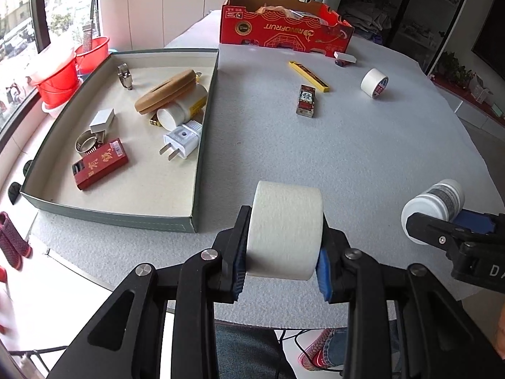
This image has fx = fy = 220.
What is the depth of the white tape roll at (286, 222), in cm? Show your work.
Physical size ≈ 3.0 cm
Opposite edges: (249, 227), (321, 236)
Apparent size = sqrt((321 - 249)^2 + (236 - 227)^2) = 73 px
Depth = focal length * physical size / apparent size = 220 * 3.0 / 73 = 9.0 cm
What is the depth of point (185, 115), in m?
0.231
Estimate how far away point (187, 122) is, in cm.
23.6
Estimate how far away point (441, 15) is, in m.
1.089
